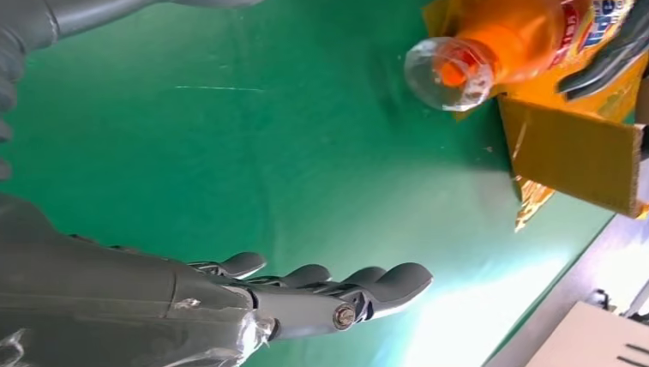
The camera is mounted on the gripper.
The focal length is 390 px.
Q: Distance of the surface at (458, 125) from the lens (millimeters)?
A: 350 mm
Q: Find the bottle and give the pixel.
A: (531, 29)
